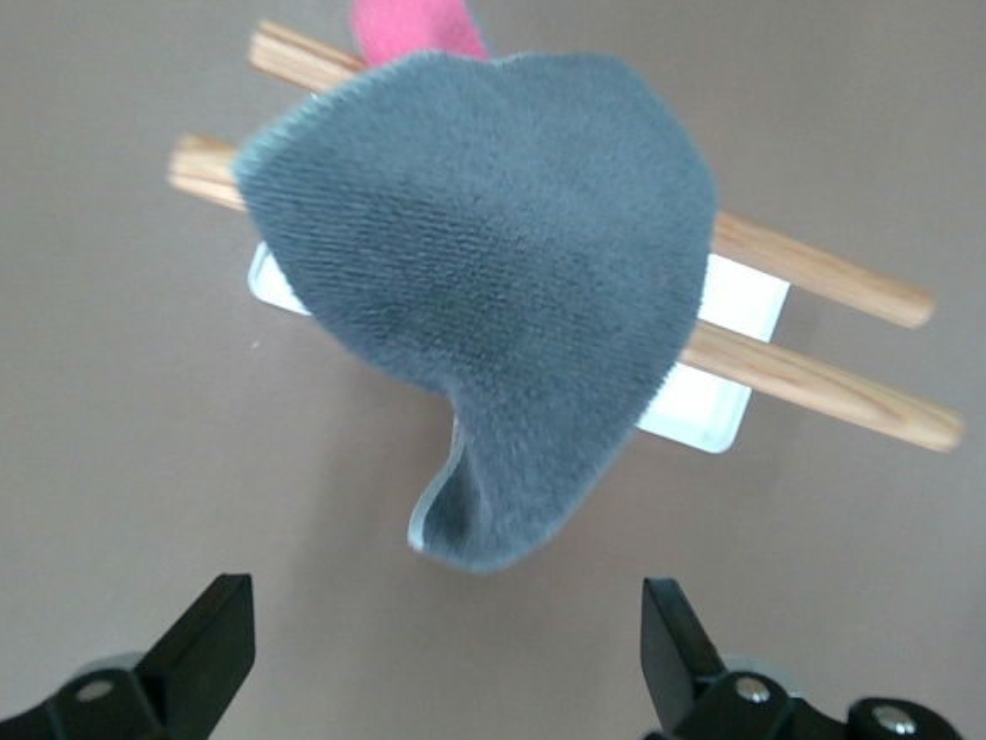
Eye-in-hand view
fingertip-to-rods at pixel (827, 274) distance: 157 millimeters.
fingertip-to-towel at pixel (487, 246) distance: 90 millimeters.
